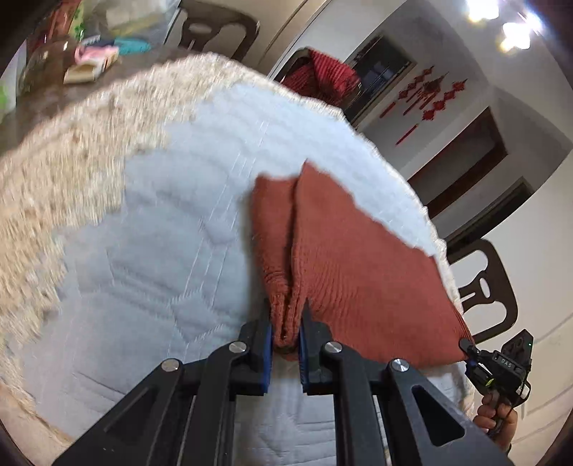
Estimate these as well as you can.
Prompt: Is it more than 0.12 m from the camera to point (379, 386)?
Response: No.

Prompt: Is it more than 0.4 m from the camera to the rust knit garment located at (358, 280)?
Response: No.

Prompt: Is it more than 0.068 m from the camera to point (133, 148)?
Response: Yes.

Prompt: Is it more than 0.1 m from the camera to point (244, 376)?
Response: No.

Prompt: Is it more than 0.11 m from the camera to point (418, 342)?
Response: Yes.

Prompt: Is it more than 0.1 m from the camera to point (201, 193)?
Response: Yes.

